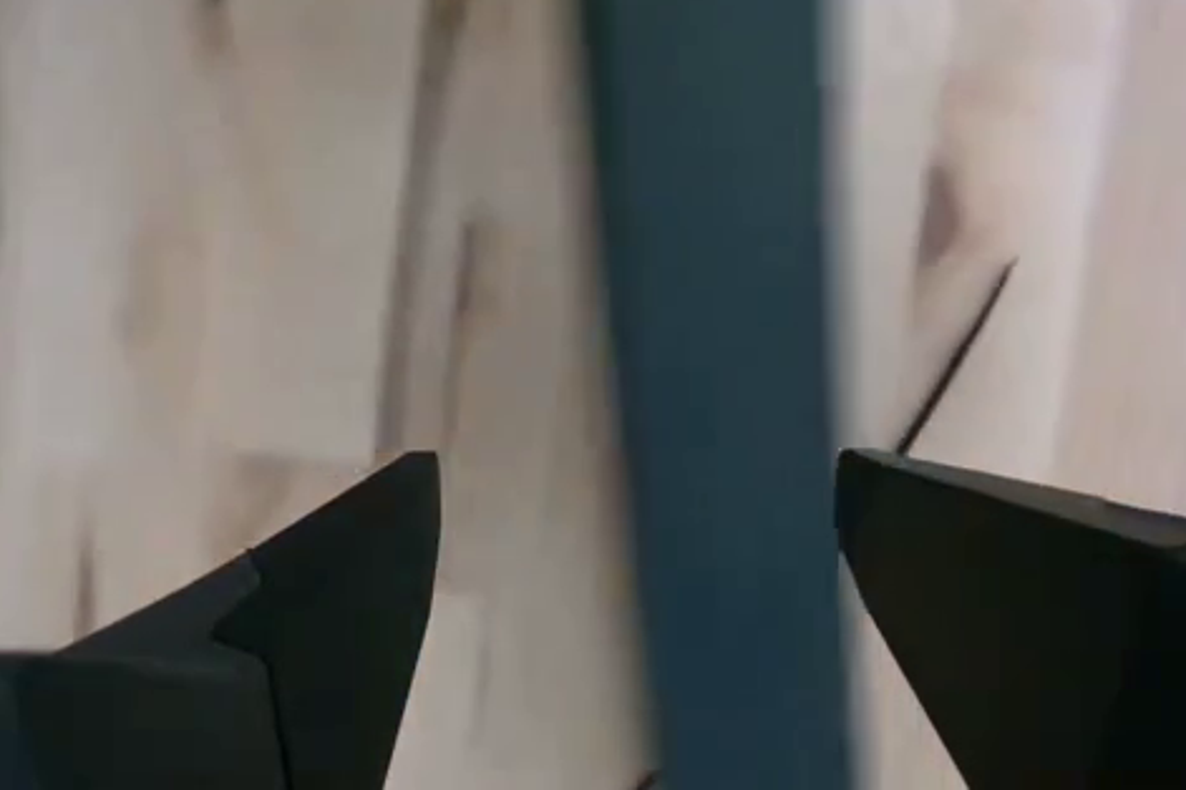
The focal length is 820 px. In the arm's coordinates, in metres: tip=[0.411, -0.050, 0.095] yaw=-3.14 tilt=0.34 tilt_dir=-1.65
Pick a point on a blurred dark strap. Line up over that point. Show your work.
Blurred dark strap: at (721, 313)
Where the gripper would land: (590, 407)
Error right in the image: about 0.032 m
Error up in the image: about 0.024 m
Image right, in the arm's axes = (cos(yaw), sin(yaw)) = (cos(-3.14), sin(-3.14)) = (-1.000, -0.002)
Image up, in the arm's axes = (-sin(yaw), cos(yaw)) = (0.002, -1.000)
Move = error right * image right + error up * image up = 0.032 * (-1.000, -0.002) + 0.024 * (0.002, -1.000) = (-0.032, -0.024) m
New position = tip + move = (0.411, -0.050) + (-0.032, -0.024) = (0.379, -0.074) m
Distance to move = sqrt((-0.032)^2 + (-0.024)^2) = 0.040 m
Lined up to begin with (within 0.02 m)? 0.040 >= 0.02, so no
